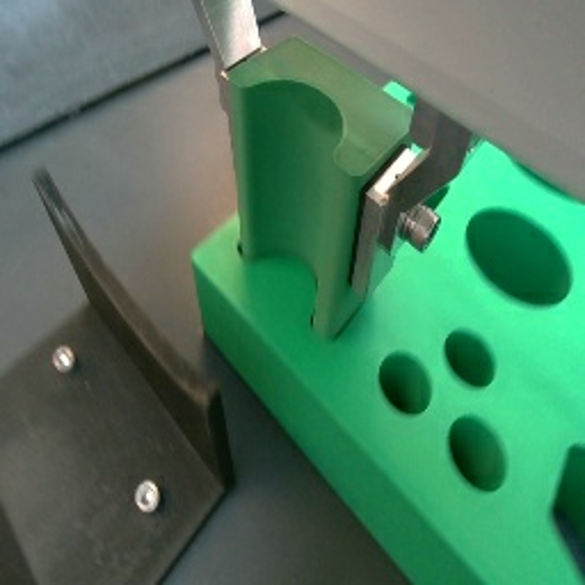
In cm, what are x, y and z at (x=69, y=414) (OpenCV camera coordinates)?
(-10.8, 4.6, 17.7)

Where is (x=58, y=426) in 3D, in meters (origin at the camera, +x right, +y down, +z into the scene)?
(-0.112, 0.049, 0.174)

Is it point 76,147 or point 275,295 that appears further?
point 76,147

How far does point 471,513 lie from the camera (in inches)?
4.88

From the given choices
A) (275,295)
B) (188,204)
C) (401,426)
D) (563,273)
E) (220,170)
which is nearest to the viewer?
(401,426)

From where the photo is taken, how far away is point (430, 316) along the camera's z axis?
0.538 ft

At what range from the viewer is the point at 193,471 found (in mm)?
167

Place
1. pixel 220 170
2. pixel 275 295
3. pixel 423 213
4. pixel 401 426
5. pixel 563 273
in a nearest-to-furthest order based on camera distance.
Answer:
pixel 423 213, pixel 401 426, pixel 275 295, pixel 563 273, pixel 220 170

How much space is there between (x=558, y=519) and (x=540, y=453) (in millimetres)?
58

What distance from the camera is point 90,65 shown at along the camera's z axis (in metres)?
0.32

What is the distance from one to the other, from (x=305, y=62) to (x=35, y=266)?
7.97 inches

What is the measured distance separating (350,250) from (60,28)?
0.33 m

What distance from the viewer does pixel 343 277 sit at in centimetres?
13.0

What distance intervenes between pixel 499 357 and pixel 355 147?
0.333ft

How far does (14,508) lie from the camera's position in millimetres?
155

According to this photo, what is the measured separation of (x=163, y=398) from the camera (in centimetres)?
17.1

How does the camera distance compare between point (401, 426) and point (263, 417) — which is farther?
point (263, 417)

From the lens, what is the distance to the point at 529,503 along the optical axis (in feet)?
0.41

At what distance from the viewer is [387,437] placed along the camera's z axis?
13.6cm

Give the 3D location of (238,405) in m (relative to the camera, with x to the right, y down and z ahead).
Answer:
(-0.025, 0.046, 0.191)

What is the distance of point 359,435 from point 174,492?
88 millimetres

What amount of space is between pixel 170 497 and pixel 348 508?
83 millimetres

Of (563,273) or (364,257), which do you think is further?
(563,273)
